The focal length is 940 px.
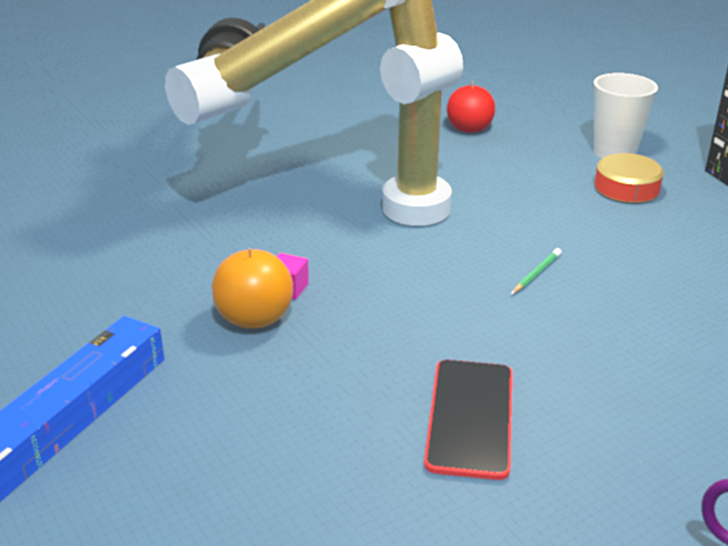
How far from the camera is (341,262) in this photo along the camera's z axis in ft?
3.564

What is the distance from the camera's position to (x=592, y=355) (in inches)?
36.99

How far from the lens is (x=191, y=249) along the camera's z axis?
1.109 meters

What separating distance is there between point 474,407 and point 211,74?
1.527 ft

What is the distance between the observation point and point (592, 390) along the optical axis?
0.893 meters

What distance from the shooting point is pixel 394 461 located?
2.670ft

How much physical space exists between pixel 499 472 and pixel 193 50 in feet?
3.723

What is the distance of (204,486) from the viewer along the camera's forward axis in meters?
0.789

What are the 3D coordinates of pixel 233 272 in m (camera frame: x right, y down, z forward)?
(-0.129, -0.001, 0.937)

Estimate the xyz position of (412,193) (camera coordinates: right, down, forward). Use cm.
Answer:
(5.9, -9.7, 114.9)

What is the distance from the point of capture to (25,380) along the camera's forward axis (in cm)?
90.5

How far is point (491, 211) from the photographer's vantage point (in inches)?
46.86

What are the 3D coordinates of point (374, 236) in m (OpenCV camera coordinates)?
(0.013, -0.045, 1.137)

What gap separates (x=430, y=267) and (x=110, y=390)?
0.390 metres

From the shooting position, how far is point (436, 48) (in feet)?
3.490

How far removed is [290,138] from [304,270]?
1.312 feet
